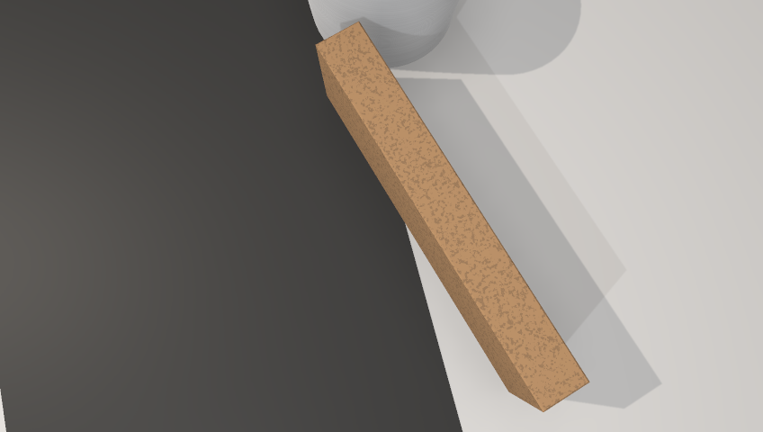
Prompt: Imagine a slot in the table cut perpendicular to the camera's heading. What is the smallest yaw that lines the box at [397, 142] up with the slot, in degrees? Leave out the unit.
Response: 59

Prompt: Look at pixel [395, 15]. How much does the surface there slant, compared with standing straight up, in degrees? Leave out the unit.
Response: 1

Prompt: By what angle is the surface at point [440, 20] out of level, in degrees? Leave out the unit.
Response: 88

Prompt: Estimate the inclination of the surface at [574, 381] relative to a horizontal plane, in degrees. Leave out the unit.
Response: 0

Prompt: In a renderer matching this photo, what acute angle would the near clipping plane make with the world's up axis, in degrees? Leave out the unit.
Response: 80

